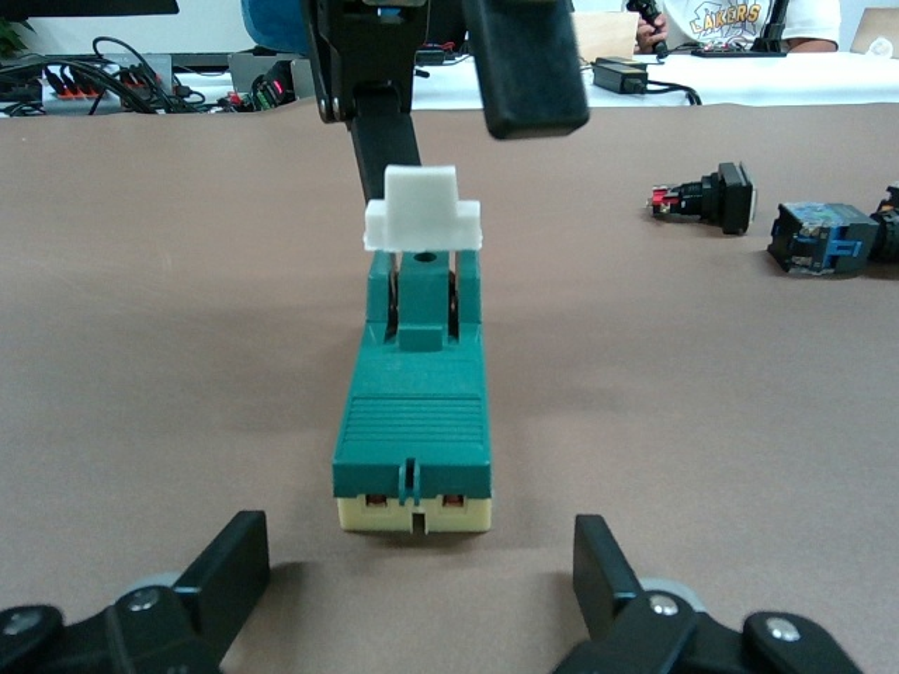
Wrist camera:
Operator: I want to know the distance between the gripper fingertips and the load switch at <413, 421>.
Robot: 40 mm
